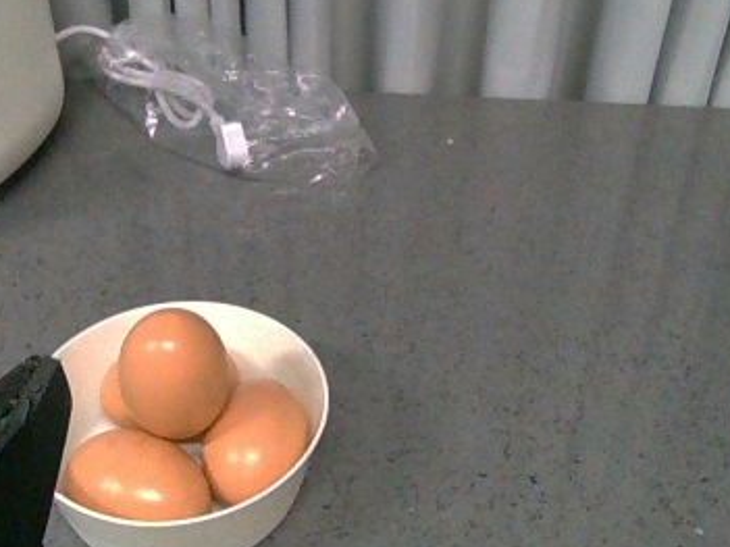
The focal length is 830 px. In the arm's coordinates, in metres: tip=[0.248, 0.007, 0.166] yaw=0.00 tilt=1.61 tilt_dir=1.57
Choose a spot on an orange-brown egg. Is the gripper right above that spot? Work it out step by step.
Orange-brown egg: at (127, 473)
Spot straight below the gripper: below the picture
Error right in the picture ≈ -0.081 m
Error up in the picture ≈ 0.140 m
Picture right, in the arm's axes = (cos(yaw), sin(yaw)) = (cos(0.00), sin(0.00)) = (1.000, 0.000)
Picture up, in the arm's axes = (-sin(yaw), cos(yaw)) = (0.000, 1.000)
Move = error right · picture right + error up · picture up = -0.081 · (1.000, 0.000) + 0.140 · (0.000, 1.000) = (-0.081, 0.140) m
Target = tip + move = (0.248, 0.007) + (-0.081, 0.140) = (0.167, 0.147) m
Length of the move = √((-0.081)² + 0.140²) = 0.162 m
Lined up (within 0.02 m)? 0.162 ≥ 0.02, so no
